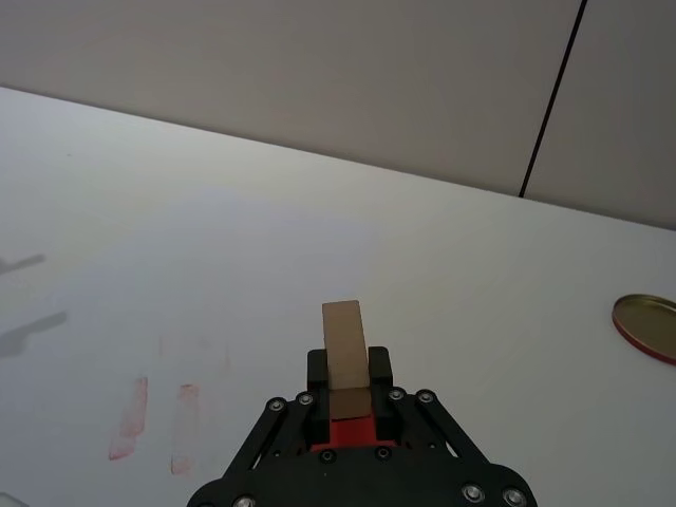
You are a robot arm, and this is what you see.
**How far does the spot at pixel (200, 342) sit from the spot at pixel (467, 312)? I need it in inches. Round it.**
Roughly 8 inches

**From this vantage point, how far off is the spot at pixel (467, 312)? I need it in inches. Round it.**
Roughly 12 inches

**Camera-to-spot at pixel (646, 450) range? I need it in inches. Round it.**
Roughly 9 inches

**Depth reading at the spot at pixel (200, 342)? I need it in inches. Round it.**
Roughly 11 inches

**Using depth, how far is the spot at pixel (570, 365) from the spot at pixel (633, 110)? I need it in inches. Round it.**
Roughly 10 inches

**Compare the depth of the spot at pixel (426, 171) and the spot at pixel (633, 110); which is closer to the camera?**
The spot at pixel (633, 110)

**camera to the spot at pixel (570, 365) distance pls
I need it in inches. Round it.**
Roughly 11 inches

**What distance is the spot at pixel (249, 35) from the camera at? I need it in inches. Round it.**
Roughly 18 inches

